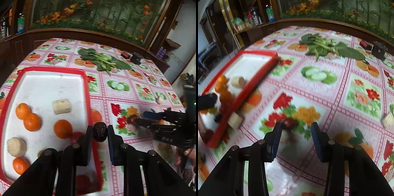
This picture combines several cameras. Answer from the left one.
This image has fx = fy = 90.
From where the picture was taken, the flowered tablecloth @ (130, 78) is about 369 millimetres away.
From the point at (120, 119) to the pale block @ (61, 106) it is 144 millimetres.
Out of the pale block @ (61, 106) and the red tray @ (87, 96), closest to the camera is the pale block.
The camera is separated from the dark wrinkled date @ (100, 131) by 111 millimetres.
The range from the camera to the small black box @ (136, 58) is 483 millimetres.
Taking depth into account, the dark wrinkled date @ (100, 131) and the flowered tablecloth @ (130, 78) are 317 millimetres apart.
